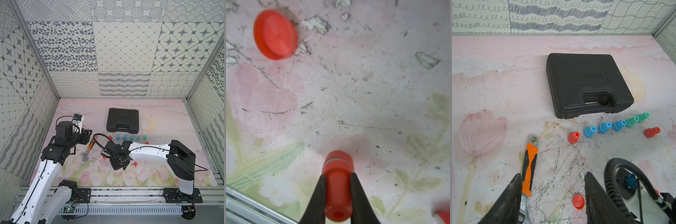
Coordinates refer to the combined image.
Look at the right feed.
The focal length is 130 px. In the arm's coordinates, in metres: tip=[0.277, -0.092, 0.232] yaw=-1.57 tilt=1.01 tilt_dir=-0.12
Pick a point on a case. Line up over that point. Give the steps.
Case: at (588, 83)
Spot straight below the gripper: (535, 185)
Offset right in the picture ≈ 0.127 m
Offset up in the picture ≈ 0.234 m
Picture right, in the arm's axes = (cos(yaw), sin(yaw)) = (cos(-1.57), sin(-1.57)) = (0.001, -1.000)
Picture up, in the arm's axes = (-sin(yaw), cos(yaw)) = (1.000, 0.001)
Move = offset right × picture right + offset up × picture up = 0.127 × (0.001, -1.000) + 0.234 × (1.000, 0.001) = (0.234, -0.127) m
New position = tip + move = (0.277, -0.092) + (0.234, -0.127) = (0.511, -0.219) m
Length of the move = √(0.234² + (-0.127)²) = 0.266 m
Lined up before the move (within 0.02 m)? 0.266 ≥ 0.02, so no
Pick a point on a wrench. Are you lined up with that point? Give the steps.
Wrench: at (530, 166)
Spot straight below the gripper: (535, 185)
Offset right in the picture ≈ -0.015 m
Offset up in the picture ≈ 0.035 m
Picture right, in the arm's axes = (cos(yaw), sin(yaw)) = (cos(-1.57), sin(-1.57)) = (0.001, -1.000)
Picture up, in the arm's axes = (-sin(yaw), cos(yaw)) = (1.000, 0.001)
Move = offset right × picture right + offset up × picture up = -0.015 × (0.001, -1.000) + 0.035 × (1.000, 0.001) = (0.035, 0.015) m
New position = tip + move = (0.277, -0.092) + (0.035, 0.015) = (0.312, -0.077) m
Length of the move = √(0.035² + 0.015²) = 0.038 m
Lined up (within 0.02 m)? 0.038 ≥ 0.02, so no
